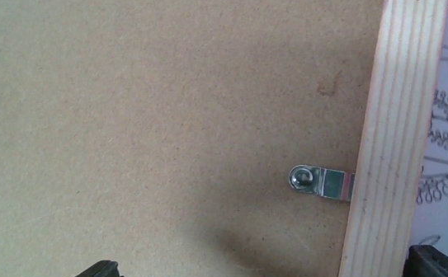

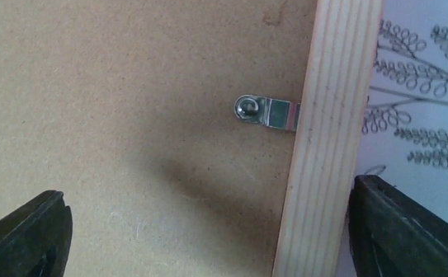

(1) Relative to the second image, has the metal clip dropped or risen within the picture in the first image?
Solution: dropped
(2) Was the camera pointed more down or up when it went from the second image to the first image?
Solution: up
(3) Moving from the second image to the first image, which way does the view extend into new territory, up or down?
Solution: up
